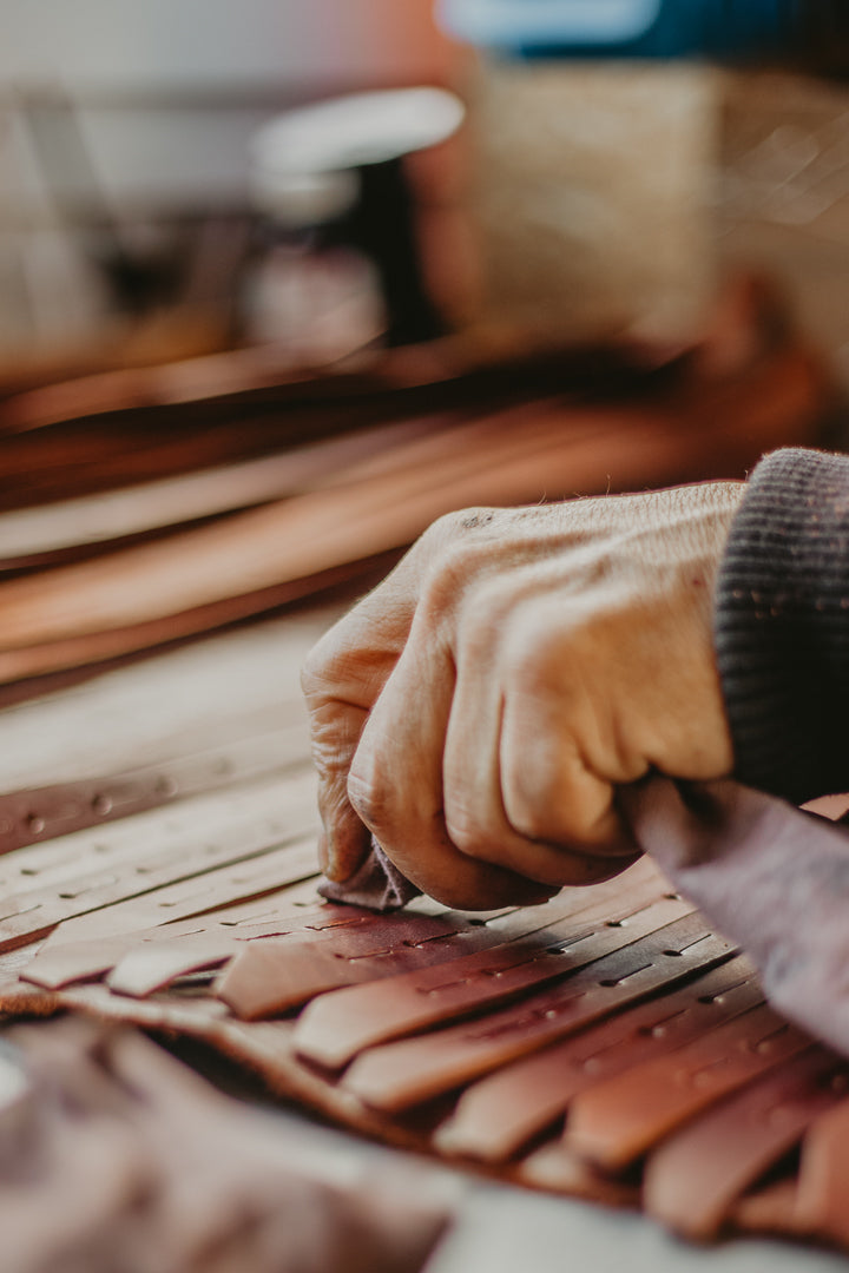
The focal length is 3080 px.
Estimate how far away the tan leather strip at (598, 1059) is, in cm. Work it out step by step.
Edge pixels: (443, 1152), (749, 962)
True size ~ 8.0 cm
Size in the image = sqrt((749 - 443)**2 + (1152 - 962)**2) = 360 px
Depth = focal length * true size / size in the image = 3080 * 8.0 / 360 = 68.4 cm
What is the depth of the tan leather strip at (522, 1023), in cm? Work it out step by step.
Edge pixels: (353, 1094), (718, 940)
True size ~ 9.0 cm
Size in the image = sqrt((718 - 353)**2 + (1094 - 940)**2) = 396 px
Depth = focal length * true size / size in the image = 3080 * 9.0 / 396 = 70.0 cm
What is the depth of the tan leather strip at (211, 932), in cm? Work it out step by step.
Edge pixels: (39, 987), (351, 907)
True size ~ 7.8 cm
Size in the image = sqrt((351 - 39)**2 + (987 - 907)**2) = 322 px
Depth = focal length * true size / size in the image = 3080 * 7.8 / 322 = 74.6 cm
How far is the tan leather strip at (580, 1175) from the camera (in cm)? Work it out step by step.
Edge pixels: (517, 1165), (639, 1191)
True size ~ 2.6 cm
Size in the image = sqrt((639 - 517)**2 + (1191 - 1165)**2) = 125 px
Depth = focal length * true size / size in the image = 3080 * 2.6 / 125 = 64.1 cm
